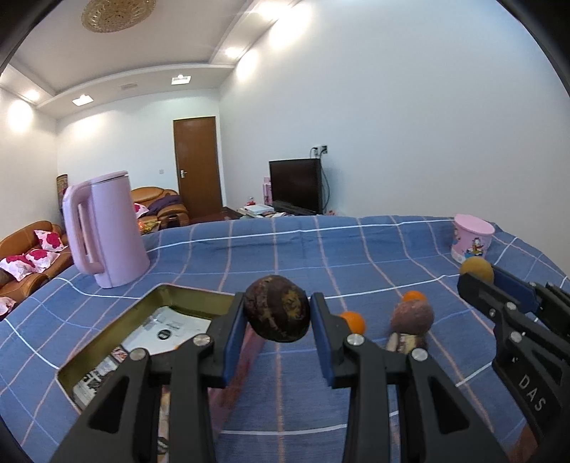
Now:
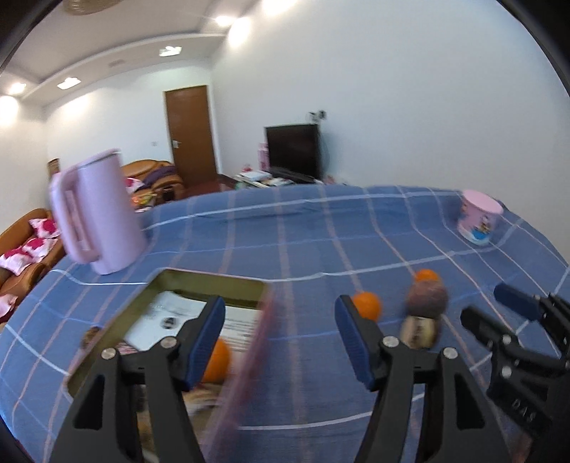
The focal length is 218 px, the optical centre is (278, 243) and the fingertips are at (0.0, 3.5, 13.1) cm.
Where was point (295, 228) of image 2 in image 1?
[288, 256]
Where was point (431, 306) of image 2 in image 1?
[415, 324]
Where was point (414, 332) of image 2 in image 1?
[397, 347]
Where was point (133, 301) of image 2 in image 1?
[132, 312]
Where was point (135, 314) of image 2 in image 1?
[133, 324]
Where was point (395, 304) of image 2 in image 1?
[381, 325]
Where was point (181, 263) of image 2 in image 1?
[179, 282]
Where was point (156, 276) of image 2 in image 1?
[156, 290]
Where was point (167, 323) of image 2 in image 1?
[162, 334]
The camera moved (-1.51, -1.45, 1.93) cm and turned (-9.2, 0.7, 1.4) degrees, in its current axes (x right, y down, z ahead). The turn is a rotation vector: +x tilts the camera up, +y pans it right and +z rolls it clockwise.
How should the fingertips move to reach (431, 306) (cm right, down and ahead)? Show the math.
In image 1: (415, 324)
Lens distortion: too large to triangulate
Depth ≈ 16.8 cm
Right of the camera ≈ 14.8 cm
Down from the camera ≈ 6.2 cm
Offset = (right, down, depth) - fingertips = (14.8, 6.2, 16.8) - (0.0, 3.5, 13.1) = (14.8, 2.7, 3.7) cm
Between the fingers? no
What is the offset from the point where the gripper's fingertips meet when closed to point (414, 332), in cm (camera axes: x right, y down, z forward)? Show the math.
In image 1: (397, 347)
Lens distortion: large, but it has little effect on this depth
With the camera's turn undone = (397, 347) rotated by (9.2, -0.7, -1.4) degrees = (389, 304)
Shift in y = 304 - 332 = -28 px
Pixels from centre = 304 - 243 = 61 px
Depth = (focal length · move down - pixels from centre · move ahead) / shift = (218 · (-1.45) - 61 · 1.93) / (-28) = (-316.1 - 117.73) / (-28) = -433.83 / (-28) = 15.5 cm
Right of the camera ≈ 12.1 cm
Down from the camera ≈ 8.0 cm
Offset = (right, down, depth) - fingertips = (12.1, 8.0, 15.5) - (0.0, 3.5, 13.1) = (12.1, 4.5, 2.4) cm
Between the fingers? no
